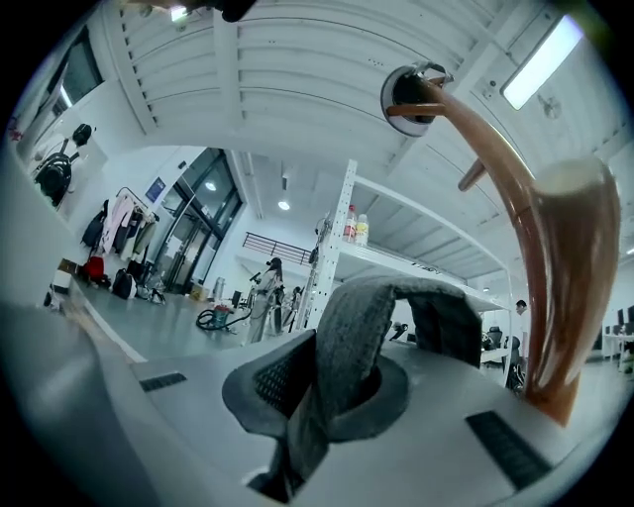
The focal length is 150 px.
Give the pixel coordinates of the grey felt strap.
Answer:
(347, 327)

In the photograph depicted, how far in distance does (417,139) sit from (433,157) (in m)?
0.43

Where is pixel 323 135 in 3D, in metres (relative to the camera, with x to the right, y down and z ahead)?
(0.026, -1.366, 1.413)

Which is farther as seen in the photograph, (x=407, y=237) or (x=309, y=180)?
(x=309, y=180)

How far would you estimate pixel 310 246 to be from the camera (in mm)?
6616

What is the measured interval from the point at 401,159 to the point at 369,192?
3.187 ft

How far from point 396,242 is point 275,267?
6.349 ft

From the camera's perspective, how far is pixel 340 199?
66.6 cm

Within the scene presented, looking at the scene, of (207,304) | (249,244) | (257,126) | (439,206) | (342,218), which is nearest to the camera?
(342,218)

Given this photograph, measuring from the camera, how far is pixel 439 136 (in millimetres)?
1024

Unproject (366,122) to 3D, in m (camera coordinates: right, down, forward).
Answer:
(0.454, -1.359, 1.180)

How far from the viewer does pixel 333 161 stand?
1504 millimetres

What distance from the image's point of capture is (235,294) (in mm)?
5710

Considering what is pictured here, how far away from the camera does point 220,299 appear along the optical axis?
5200mm

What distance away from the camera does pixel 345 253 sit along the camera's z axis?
59.3 cm

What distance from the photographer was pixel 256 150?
1480mm

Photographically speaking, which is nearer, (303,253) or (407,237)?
(407,237)

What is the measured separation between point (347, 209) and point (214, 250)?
6108mm
